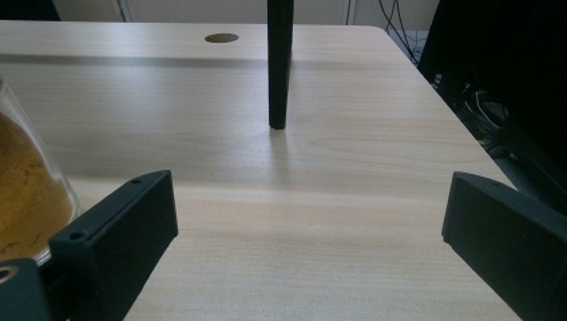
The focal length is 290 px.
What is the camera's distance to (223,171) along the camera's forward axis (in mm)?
103

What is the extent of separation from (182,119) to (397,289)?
10.5 cm

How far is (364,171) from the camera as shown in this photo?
0.104 meters

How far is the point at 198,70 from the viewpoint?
6.68 inches

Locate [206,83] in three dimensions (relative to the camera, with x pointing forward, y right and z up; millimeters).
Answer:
(157, -41, 42)

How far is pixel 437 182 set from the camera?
100mm

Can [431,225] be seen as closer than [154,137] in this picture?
Yes

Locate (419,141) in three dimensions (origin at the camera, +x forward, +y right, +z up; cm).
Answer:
(11.9, 5.6, 0.8)

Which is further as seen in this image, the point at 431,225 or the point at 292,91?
the point at 292,91

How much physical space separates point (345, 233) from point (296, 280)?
0.067 ft

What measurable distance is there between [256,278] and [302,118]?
79 mm

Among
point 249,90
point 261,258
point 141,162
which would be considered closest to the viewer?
point 261,258

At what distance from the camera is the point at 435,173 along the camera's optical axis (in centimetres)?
10.4

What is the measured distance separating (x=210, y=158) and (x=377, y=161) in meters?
0.063

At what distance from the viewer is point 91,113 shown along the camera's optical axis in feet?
0.432

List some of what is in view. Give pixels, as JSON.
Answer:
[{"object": "cup", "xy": [26, 194]}]

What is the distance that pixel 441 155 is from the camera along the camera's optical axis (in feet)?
0.366

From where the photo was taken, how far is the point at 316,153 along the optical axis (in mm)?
112
